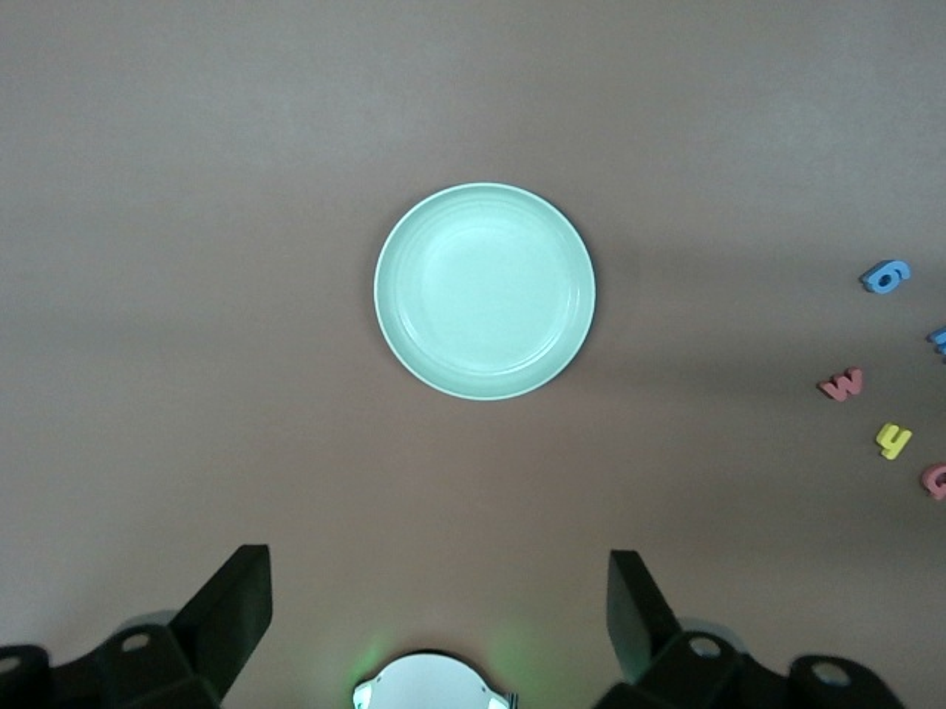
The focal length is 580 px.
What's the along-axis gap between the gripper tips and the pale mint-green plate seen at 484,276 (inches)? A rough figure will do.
About 15 in, forward only.
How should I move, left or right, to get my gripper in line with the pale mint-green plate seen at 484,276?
That's right.
